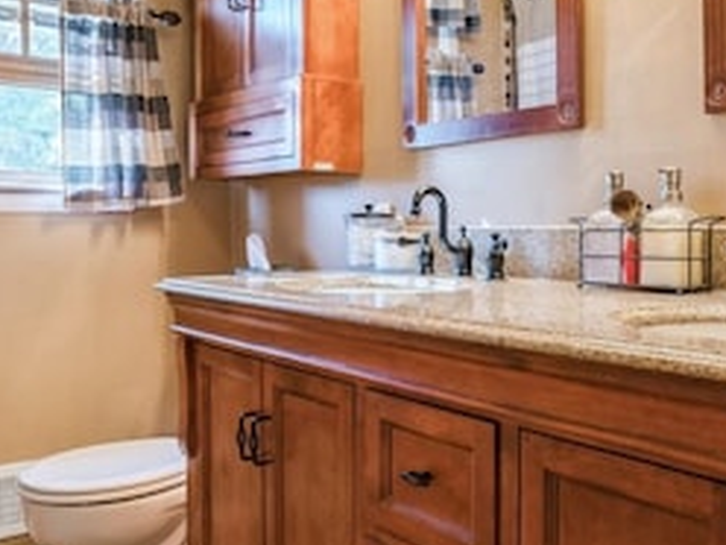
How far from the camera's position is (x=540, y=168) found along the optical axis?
1.64 m

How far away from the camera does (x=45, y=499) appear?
1848mm

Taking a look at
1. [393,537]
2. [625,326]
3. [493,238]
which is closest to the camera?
[625,326]

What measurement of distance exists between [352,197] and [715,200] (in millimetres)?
1152

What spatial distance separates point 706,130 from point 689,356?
2.58ft

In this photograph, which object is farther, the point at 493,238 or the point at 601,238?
the point at 493,238

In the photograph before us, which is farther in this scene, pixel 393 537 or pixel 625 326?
pixel 393 537

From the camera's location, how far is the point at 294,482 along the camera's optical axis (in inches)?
52.3

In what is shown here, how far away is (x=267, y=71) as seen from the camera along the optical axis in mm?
2247

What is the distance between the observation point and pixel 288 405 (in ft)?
4.38

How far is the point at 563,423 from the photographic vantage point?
0.83 meters

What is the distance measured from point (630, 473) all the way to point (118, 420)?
2139mm

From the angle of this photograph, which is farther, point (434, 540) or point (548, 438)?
point (434, 540)

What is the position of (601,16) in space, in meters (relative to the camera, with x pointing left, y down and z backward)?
(-0.50, -0.53, -1.49)

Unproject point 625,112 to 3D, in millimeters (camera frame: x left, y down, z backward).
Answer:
(-536, -322, -1454)

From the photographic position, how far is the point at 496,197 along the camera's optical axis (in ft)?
5.75

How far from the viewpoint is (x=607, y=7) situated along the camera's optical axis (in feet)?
4.83

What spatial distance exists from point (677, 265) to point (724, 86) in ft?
1.09

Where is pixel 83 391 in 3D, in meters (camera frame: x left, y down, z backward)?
(0.87, 0.37, -2.52)

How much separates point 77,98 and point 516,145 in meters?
1.43

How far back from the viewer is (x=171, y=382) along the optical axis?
8.87 feet

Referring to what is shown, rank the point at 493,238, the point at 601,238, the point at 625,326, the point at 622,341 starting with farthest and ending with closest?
the point at 493,238
the point at 601,238
the point at 625,326
the point at 622,341

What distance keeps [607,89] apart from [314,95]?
2.89 feet
